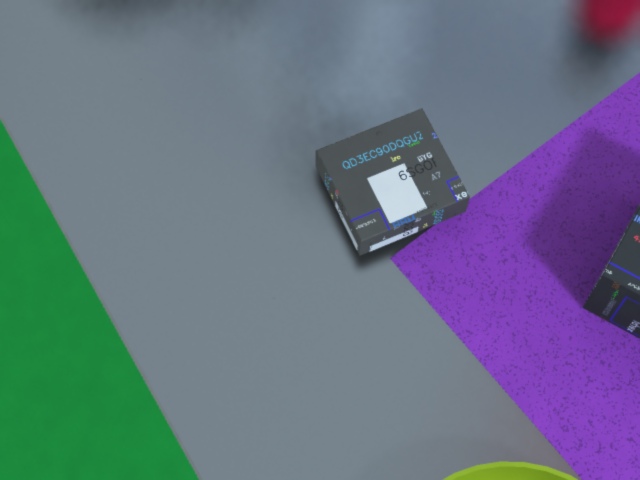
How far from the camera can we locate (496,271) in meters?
0.844

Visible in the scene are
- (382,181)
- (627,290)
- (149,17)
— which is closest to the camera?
(627,290)

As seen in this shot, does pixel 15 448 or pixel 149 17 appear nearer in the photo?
pixel 149 17

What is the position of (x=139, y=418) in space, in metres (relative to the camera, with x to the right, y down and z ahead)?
(-0.226, 0.223, 1.531)

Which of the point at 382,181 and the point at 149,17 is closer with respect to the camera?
the point at 382,181

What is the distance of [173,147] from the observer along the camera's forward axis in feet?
2.890

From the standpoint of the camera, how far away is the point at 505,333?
2.714 feet

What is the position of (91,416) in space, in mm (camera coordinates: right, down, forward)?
(-286, 221, 1532)

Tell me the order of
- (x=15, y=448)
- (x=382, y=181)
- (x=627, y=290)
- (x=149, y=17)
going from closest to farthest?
(x=627, y=290)
(x=382, y=181)
(x=149, y=17)
(x=15, y=448)

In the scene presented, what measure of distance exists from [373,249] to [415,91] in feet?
0.428

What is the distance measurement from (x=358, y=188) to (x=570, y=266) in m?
0.157

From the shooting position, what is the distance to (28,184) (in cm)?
165.4

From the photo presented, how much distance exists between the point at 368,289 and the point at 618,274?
0.555ft

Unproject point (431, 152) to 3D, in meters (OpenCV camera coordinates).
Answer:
(0.077, -0.061, 0.849)

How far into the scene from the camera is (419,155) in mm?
848

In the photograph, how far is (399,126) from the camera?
2.811 feet

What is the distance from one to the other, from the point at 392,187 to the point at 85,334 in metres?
0.829

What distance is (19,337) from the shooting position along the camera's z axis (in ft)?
5.154

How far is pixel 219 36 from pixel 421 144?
0.595 feet

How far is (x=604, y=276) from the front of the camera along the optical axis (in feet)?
2.543

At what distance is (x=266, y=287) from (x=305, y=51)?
0.189 m

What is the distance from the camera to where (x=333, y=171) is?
0.843 metres
